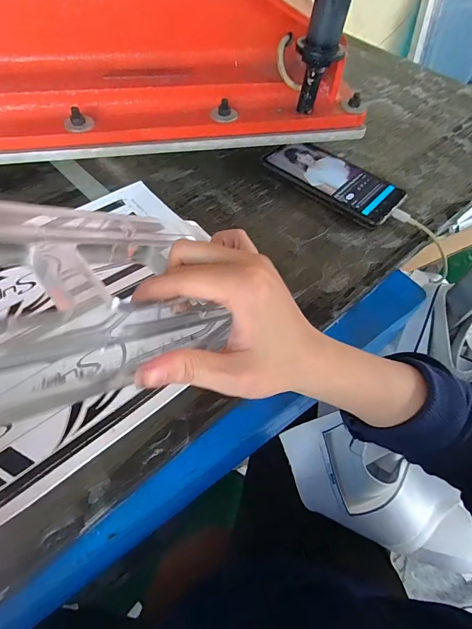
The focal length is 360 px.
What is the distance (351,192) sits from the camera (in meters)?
0.412

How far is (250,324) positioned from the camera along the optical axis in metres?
0.203

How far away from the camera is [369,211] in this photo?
396 mm

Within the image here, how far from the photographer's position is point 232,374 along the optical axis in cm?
19.8

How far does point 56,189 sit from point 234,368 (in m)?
0.331

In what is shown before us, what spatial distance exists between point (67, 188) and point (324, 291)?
30.7 cm

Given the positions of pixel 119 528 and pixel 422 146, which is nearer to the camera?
pixel 119 528

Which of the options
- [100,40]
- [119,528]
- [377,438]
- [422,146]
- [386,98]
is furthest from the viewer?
[386,98]

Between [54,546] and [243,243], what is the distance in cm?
22.8

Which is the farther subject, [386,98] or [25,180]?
[386,98]

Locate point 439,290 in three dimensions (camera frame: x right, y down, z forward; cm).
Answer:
(22.8, -2.7, 40.6)

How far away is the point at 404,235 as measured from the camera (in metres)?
0.392

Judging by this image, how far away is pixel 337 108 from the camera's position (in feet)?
1.351

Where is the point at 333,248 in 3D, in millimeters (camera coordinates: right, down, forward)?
(102, -69, 378)

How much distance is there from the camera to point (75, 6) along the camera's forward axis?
0.351 metres

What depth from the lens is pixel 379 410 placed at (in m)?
0.267

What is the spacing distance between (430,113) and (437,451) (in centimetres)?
50.7

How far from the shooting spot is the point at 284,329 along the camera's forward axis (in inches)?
8.44

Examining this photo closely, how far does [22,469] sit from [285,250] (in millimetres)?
293

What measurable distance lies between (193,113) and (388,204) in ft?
0.772

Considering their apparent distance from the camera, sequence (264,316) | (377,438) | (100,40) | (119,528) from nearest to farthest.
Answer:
1. (264,316)
2. (119,528)
3. (377,438)
4. (100,40)

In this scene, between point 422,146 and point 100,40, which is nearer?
point 100,40

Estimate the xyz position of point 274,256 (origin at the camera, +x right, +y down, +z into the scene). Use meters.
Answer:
(0.039, -0.059, 0.367)
